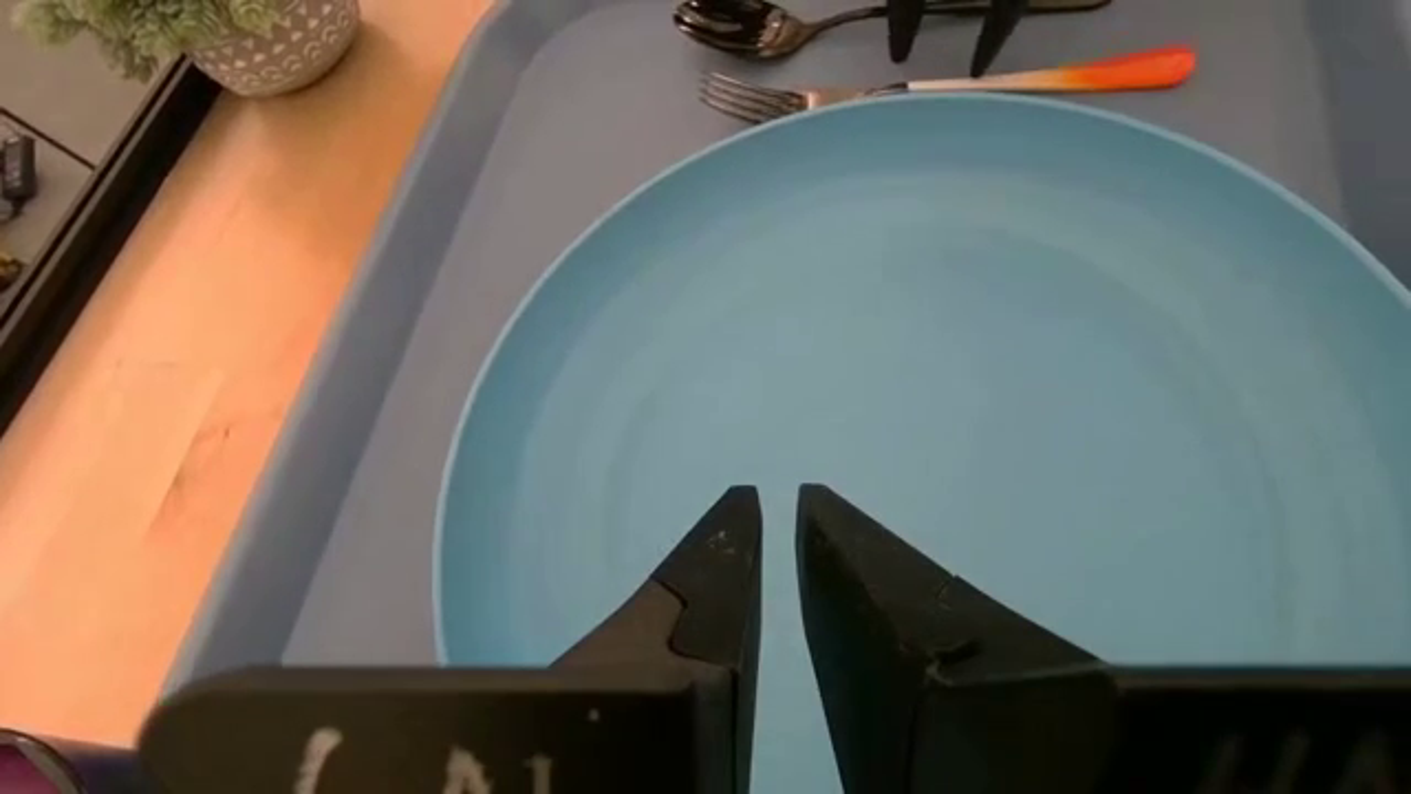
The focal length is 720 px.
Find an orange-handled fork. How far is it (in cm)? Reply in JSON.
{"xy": [1149, 69], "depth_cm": 24.3}
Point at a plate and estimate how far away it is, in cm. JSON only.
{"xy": [973, 307], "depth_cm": 22.1}
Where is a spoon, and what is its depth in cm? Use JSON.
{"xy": [757, 36], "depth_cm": 29.6}
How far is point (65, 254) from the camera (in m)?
0.34
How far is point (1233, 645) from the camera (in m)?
0.16
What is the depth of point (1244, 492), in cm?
17.7
